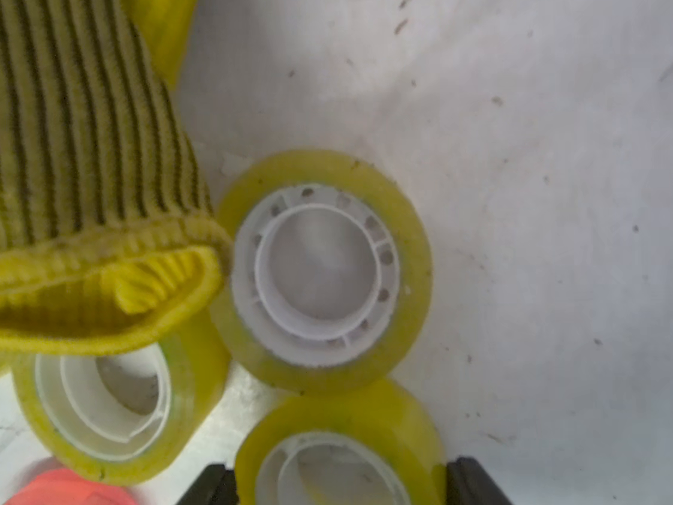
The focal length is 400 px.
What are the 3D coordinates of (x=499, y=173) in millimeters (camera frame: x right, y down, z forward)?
(37, -17, 90)

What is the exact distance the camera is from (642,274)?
9.0cm

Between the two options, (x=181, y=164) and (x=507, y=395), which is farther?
(x=507, y=395)

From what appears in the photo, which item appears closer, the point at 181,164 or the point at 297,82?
the point at 181,164

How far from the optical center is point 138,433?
0.332 ft

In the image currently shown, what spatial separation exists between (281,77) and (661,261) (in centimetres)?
9.4

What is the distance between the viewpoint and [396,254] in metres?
0.08

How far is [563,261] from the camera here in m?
0.09

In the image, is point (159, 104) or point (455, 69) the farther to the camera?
point (455, 69)

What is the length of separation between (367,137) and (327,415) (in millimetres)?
59

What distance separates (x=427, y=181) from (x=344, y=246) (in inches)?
0.94

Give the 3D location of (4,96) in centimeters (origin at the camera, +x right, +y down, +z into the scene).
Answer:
(-4.4, -1.9, 5.3)

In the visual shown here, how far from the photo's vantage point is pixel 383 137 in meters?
0.09

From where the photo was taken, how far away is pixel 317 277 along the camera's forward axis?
10.1 cm

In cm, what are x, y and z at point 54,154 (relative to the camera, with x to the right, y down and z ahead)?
(-3.8, -1.2, 5.4)

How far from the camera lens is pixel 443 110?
0.295 feet

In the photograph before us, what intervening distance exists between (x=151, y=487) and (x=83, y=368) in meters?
0.04

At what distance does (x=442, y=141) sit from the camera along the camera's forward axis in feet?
0.30

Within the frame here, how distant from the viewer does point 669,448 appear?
0.315 ft

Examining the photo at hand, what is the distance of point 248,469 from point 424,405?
0.04m

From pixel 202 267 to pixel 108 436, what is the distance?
0.07m
